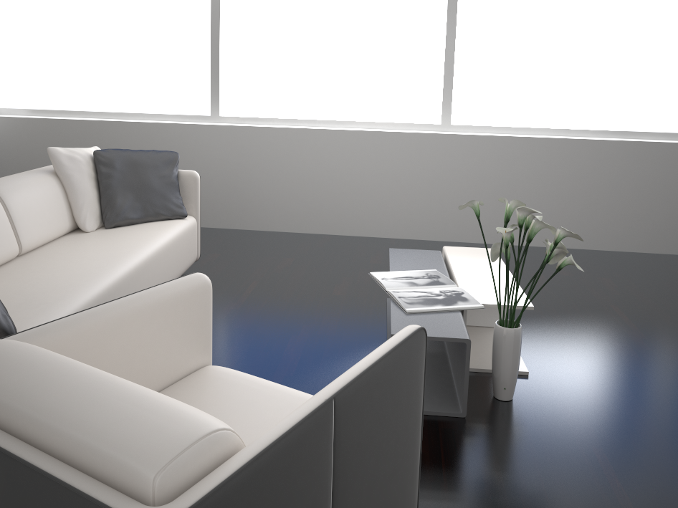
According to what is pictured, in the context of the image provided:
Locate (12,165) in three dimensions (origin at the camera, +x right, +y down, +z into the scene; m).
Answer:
(-2.82, -0.76, 5.37)

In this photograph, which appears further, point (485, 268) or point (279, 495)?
point (485, 268)

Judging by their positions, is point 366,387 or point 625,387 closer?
point 366,387

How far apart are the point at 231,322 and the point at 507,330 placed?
1.45 meters

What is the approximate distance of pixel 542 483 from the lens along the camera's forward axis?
7.00 ft

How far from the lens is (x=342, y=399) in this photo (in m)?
1.28

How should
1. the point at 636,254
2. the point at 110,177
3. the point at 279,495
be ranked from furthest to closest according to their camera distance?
the point at 636,254
the point at 110,177
the point at 279,495

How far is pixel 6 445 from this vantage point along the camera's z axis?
1.05m

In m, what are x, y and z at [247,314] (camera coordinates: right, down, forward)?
(-0.49, 0.32, 3.44)

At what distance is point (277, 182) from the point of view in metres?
5.16

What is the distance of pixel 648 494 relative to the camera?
2103 millimetres

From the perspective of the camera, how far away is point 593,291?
403 centimetres

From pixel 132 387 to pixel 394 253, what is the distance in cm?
249

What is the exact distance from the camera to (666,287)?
4.16 meters

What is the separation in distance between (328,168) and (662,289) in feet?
8.29

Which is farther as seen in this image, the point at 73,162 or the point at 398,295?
the point at 73,162

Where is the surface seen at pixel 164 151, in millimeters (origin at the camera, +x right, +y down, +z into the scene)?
(-1112, -650, 3956)

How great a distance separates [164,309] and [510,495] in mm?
1207

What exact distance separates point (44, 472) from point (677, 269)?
4.58m

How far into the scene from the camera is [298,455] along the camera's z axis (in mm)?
1154

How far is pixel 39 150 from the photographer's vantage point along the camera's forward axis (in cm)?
531

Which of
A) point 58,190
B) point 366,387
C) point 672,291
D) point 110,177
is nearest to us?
point 366,387

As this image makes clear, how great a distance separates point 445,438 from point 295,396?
792mm
